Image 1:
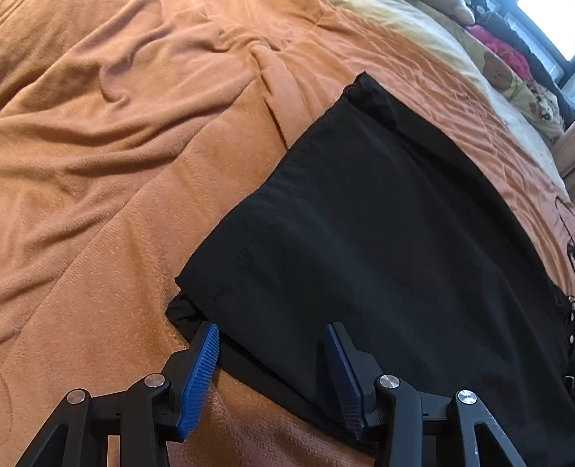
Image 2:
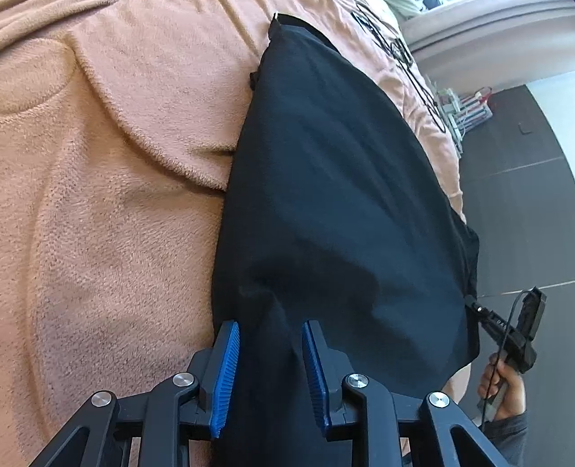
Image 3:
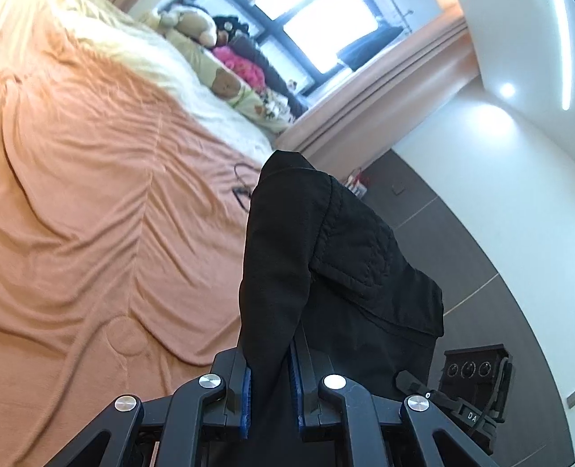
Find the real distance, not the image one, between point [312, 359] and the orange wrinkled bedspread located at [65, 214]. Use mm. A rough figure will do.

373

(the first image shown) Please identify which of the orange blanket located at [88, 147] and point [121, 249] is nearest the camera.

point [121, 249]

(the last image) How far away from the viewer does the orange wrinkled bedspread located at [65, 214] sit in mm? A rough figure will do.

284

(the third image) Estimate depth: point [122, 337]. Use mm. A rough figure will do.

258

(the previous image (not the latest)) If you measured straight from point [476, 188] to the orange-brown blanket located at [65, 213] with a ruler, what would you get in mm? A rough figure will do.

1778

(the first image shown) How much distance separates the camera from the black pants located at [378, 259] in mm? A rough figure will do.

163

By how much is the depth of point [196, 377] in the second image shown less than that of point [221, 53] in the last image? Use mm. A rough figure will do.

1263

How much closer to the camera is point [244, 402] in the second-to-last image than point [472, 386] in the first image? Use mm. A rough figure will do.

40

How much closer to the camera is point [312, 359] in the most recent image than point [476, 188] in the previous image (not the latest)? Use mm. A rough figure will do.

1258

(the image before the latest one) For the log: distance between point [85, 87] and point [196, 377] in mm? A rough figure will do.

130

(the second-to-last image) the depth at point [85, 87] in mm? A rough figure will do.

87

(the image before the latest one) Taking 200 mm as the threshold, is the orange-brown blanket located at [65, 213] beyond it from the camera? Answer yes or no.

No

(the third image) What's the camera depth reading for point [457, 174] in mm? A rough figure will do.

1652

